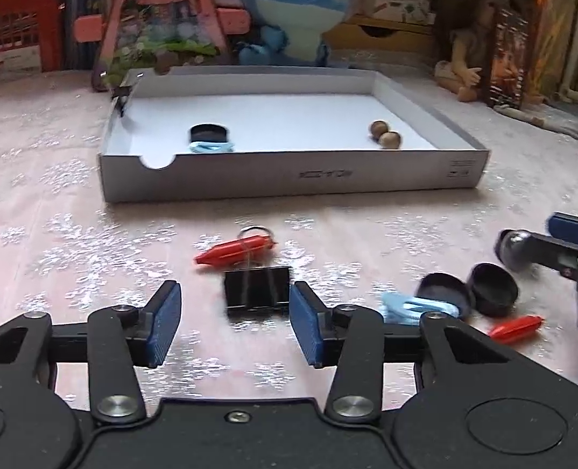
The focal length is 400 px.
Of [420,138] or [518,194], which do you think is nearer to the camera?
[518,194]

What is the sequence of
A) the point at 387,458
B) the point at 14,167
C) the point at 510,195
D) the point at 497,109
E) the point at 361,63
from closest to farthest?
the point at 387,458 < the point at 14,167 < the point at 510,195 < the point at 497,109 < the point at 361,63

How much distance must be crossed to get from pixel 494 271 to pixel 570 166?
31.0 cm

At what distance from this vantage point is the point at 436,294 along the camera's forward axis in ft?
0.69

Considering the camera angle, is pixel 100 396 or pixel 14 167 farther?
pixel 14 167

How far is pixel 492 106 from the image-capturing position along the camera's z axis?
1.819 ft

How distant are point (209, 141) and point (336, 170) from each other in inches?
4.51

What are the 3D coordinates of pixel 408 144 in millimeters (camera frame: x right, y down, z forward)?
(119, -85, 377)

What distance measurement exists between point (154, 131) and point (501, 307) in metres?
0.31

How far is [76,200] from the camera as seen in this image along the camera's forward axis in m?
0.24

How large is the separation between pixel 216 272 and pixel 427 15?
0.65 metres

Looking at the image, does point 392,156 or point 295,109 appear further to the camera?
point 295,109

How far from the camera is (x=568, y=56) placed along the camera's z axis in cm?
69.2

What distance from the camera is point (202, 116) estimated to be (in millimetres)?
378

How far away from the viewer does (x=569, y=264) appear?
18.4 cm

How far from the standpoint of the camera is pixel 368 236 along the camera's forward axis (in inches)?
9.90

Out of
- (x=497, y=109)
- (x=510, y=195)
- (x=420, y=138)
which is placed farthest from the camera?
(x=497, y=109)

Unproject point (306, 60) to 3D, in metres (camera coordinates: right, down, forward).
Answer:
(0.027, -0.227, 0.496)

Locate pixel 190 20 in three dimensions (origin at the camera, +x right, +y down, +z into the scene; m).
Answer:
(-0.117, -0.265, 0.438)

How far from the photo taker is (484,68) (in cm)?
55.5

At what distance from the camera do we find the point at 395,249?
0.799ft

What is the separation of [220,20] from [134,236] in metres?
0.35

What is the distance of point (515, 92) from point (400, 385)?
588 mm
